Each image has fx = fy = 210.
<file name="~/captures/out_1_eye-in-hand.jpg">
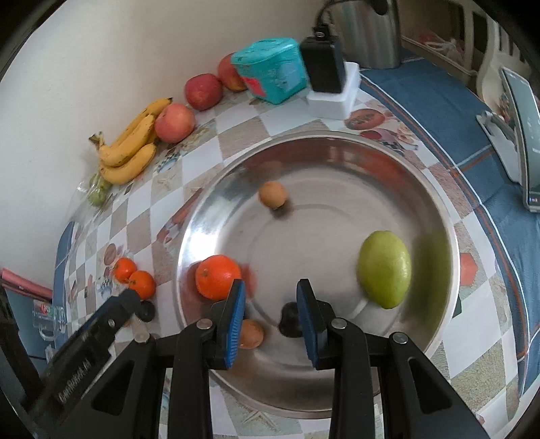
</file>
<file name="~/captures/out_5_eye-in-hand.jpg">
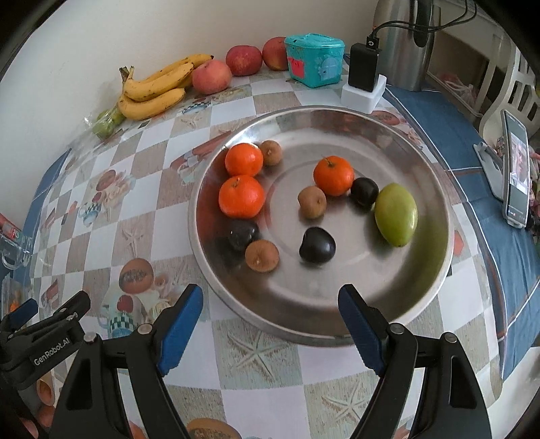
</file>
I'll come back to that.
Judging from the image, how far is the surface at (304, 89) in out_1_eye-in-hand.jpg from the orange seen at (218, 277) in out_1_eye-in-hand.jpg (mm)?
about 284 mm
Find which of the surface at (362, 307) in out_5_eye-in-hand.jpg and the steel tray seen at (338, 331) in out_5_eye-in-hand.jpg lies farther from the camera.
the steel tray seen at (338, 331) in out_5_eye-in-hand.jpg
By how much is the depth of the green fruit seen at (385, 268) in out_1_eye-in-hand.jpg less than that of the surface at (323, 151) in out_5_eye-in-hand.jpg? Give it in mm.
96 mm
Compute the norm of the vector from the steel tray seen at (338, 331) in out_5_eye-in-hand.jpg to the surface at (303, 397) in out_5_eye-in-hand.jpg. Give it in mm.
about 67 mm
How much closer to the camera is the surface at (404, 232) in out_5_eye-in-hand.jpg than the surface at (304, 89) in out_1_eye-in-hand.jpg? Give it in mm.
120 mm
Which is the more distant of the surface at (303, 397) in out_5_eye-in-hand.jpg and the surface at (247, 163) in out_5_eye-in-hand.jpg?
the surface at (247, 163) in out_5_eye-in-hand.jpg
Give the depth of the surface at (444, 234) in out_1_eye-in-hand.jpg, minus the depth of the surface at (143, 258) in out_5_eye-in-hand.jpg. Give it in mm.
-82 mm
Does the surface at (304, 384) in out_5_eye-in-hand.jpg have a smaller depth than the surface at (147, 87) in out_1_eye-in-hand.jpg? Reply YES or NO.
YES
